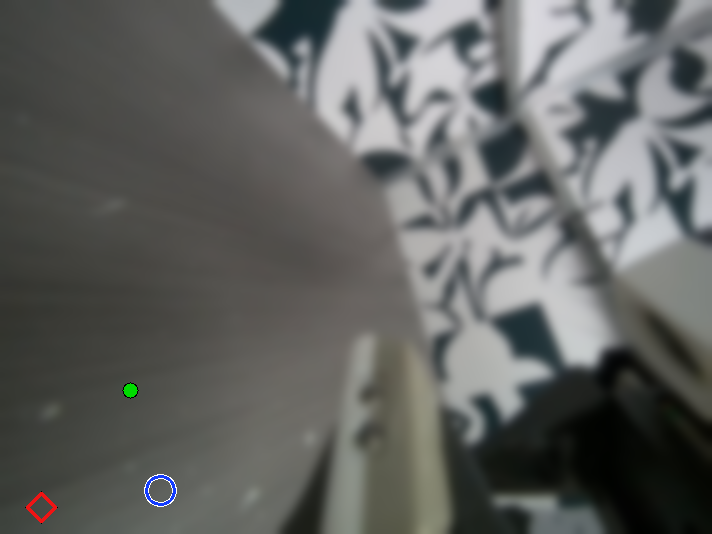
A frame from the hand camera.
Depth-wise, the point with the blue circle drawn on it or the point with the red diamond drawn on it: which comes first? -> point with the red diamond drawn on it
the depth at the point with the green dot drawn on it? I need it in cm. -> 20
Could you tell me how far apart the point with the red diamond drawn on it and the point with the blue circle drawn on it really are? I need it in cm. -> 5
